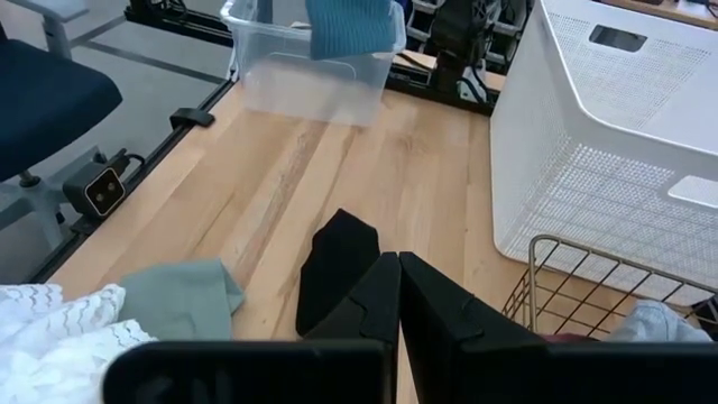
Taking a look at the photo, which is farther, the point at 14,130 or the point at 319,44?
the point at 14,130

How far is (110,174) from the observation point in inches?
15.98

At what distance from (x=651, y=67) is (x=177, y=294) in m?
0.739

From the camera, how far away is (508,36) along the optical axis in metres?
2.028

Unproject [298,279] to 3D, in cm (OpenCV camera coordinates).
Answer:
(-6.9, 8.4, 40.3)

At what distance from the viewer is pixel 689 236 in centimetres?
36.3

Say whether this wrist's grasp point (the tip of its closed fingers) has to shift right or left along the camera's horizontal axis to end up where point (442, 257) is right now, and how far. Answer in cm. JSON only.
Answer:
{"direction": "right", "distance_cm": 9.2}

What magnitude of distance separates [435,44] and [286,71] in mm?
284

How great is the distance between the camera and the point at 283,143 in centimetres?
55.3

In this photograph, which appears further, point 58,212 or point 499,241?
point 58,212

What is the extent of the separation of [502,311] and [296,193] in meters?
0.292

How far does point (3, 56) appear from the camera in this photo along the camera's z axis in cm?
105.7

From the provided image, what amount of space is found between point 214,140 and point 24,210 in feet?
3.856

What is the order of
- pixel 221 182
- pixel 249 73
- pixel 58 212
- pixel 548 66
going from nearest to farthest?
pixel 548 66 → pixel 221 182 → pixel 249 73 → pixel 58 212

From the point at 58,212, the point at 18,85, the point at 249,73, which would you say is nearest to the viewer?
the point at 249,73

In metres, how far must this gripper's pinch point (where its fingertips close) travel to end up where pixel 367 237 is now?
0.332

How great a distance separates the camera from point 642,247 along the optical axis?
388 millimetres

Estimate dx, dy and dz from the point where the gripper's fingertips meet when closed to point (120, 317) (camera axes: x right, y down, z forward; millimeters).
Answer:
(-216, 78, 199)

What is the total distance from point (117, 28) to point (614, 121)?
2.943 m

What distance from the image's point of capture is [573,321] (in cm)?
41.9

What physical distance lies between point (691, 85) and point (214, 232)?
2.410 ft

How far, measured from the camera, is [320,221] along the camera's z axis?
0.463m

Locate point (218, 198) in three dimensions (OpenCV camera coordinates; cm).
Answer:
(-18.2, -0.7, 46.2)

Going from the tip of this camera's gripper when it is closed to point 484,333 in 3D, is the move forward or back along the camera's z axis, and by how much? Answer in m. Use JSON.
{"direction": "back", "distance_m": 0.050}

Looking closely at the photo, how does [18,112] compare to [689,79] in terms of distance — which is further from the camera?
[18,112]

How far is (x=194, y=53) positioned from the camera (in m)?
2.357

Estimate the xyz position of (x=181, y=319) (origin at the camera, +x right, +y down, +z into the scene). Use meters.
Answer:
(-0.164, 0.105, 0.329)
